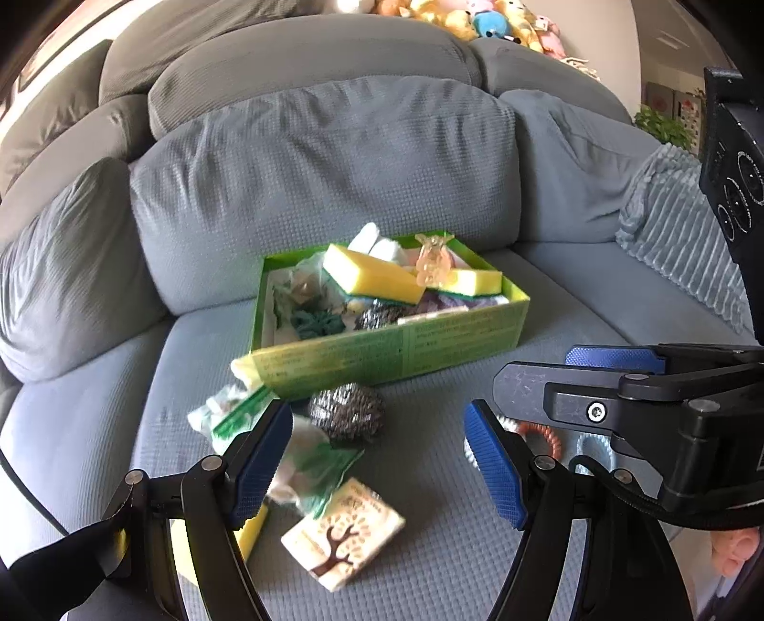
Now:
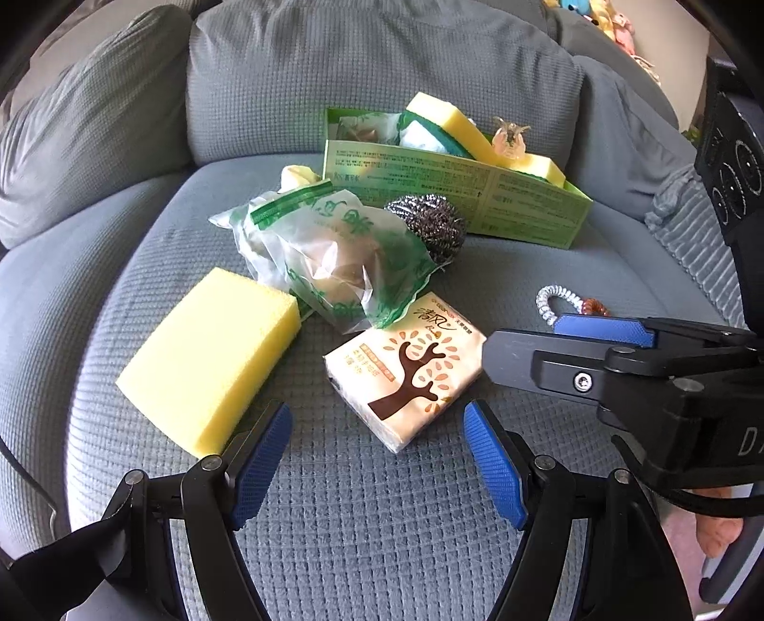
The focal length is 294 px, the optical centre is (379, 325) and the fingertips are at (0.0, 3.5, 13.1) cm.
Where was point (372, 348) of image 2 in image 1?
[308, 533]
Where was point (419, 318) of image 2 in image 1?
[341, 504]
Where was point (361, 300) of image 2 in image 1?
[295, 502]
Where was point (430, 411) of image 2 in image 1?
[348, 572]
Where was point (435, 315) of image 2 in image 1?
[353, 501]
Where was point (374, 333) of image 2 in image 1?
[310, 520]
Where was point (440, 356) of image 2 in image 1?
[355, 534]
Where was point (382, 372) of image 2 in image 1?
[316, 549]
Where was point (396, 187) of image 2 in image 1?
[320, 370]
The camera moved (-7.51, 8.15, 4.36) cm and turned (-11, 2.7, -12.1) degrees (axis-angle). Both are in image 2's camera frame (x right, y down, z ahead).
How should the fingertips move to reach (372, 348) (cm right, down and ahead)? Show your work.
Match in image 1: (308, 533)
Lens distortion: too large to triangulate
Estimated depth ≈ 12.7 cm
Right of the camera = (x - centre x) × depth / focal length = (372 - 379) × 12.7 / 294 = -0.3 cm
Down from the camera = (y - centre y) × depth / focal length = (348 - 325) × 12.7 / 294 = 1.0 cm
From the fingertips = (right, down, depth) - fingertips = (-0.3, 1.0, 12.7) - (0.0, 3.5, 13.1) = (-0.3, -2.5, -0.4) cm
Between the fingers? no
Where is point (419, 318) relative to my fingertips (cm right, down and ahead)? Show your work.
Match in image 1: (341, 504)
Lens distortion: too large to triangulate
Estimated depth ≈ 14.4 cm
Right of the camera = (x - centre x) × depth / focal length = (419 - 379) × 14.4 / 294 = 2.0 cm
Down from the camera = (y - centre y) × depth / focal length = (318 - 325) × 14.4 / 294 = -0.3 cm
From the fingertips = (right, down, depth) - fingertips = (2.0, -0.3, 14.4) - (0.0, 3.5, 13.1) = (2.0, -3.8, 1.3) cm
Between the fingers? no
